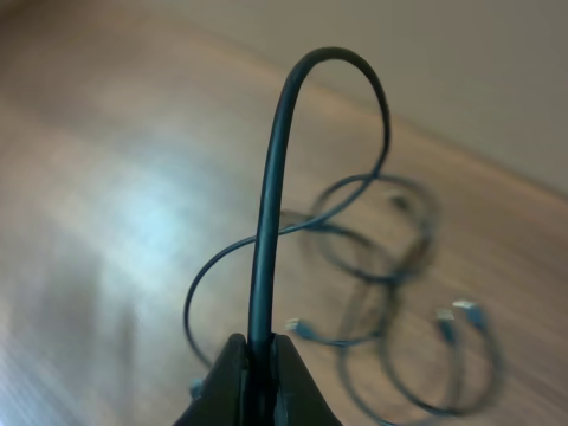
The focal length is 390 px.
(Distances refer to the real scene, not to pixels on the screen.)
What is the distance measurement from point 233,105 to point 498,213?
1.286 feet

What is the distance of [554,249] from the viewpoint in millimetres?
472

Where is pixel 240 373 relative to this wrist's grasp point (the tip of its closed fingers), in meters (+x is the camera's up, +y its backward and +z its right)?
(0.005, 0.023, -0.002)

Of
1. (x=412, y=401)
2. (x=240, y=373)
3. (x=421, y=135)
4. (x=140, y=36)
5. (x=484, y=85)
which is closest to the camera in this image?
(x=240, y=373)

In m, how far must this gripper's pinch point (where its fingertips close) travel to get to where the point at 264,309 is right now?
0.011

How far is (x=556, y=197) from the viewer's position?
0.500 meters

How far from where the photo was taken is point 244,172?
53.2 cm

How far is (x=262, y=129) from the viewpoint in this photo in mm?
561

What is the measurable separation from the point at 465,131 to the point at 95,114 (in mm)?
542

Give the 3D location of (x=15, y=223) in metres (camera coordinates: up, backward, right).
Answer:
(-0.014, -0.510, -0.374)

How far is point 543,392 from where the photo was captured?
0.409 metres

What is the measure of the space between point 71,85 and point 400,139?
53.1cm

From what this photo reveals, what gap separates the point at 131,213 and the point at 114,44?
340 millimetres

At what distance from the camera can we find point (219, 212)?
1.664 ft

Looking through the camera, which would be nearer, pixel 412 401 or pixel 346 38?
pixel 412 401

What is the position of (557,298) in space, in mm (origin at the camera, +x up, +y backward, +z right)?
(-97, -449, 309)

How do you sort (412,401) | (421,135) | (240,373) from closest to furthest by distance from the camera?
(240,373) < (412,401) < (421,135)

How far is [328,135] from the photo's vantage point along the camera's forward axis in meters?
0.552

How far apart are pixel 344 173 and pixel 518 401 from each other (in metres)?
0.318

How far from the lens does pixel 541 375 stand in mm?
416

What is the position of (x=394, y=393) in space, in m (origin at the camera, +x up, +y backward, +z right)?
(-0.191, -0.412, 0.117)

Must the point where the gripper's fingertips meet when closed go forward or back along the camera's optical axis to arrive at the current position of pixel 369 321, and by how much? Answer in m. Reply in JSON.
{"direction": "forward", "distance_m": 0.349}

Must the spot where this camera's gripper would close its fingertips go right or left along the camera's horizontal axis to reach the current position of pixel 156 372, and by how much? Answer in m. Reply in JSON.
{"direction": "left", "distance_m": 0.139}

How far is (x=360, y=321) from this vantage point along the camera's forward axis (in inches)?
17.49

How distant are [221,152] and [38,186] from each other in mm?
272

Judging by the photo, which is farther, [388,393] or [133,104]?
[133,104]

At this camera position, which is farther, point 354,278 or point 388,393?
point 354,278
